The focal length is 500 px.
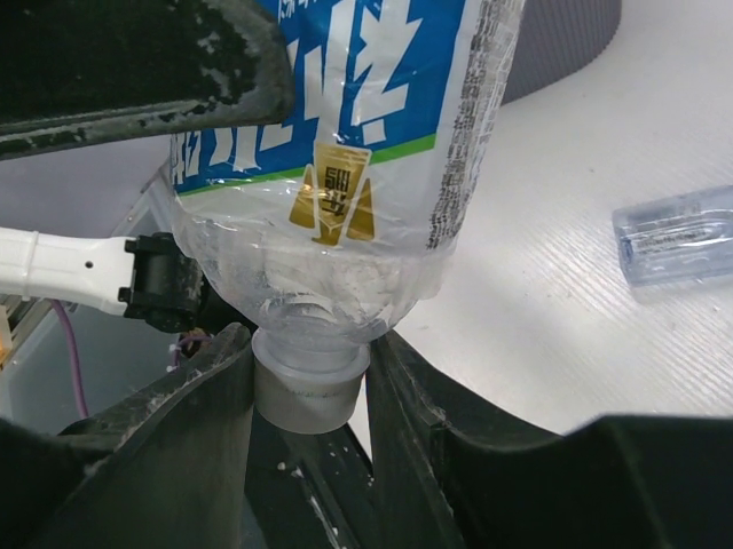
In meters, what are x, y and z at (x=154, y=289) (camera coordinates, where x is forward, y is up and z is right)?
(0.435, -0.014, -0.195)

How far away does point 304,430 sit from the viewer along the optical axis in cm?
12.3

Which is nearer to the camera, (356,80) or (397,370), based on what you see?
(356,80)

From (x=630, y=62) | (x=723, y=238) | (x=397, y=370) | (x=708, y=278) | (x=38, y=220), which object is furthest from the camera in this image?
(x=38, y=220)

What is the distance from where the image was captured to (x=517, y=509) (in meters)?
0.05

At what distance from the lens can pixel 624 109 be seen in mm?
416

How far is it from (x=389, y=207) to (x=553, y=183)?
0.38 m

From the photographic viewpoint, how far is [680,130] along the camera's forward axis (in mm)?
391

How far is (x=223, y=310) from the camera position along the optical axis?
0.52 metres

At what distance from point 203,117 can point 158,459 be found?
1.91 inches

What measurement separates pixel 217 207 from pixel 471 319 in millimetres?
364

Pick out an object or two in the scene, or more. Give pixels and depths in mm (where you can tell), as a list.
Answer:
- clear bottle (353, 137)
- pale cap (309, 396): 118 mm

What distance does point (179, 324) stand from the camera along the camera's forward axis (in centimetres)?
46.9

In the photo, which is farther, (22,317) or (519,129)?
(22,317)

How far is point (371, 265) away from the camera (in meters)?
0.09

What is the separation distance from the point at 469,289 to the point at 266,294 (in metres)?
0.36

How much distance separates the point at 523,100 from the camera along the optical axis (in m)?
0.46

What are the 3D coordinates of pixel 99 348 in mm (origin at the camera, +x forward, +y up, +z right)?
(688, -109, -393)
